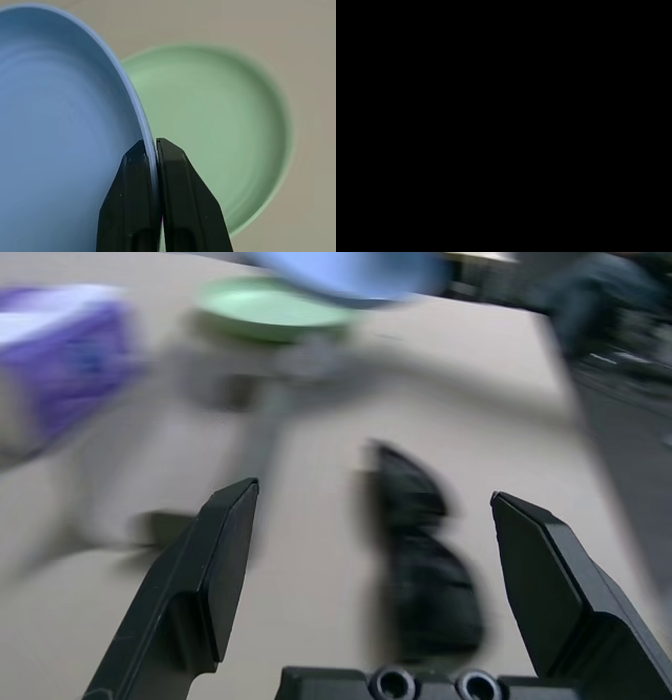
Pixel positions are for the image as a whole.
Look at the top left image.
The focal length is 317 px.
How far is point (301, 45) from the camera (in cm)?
27.7
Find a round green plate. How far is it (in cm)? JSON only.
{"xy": [223, 127], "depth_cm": 25.8}
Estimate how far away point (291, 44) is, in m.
0.281
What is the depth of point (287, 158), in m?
0.231
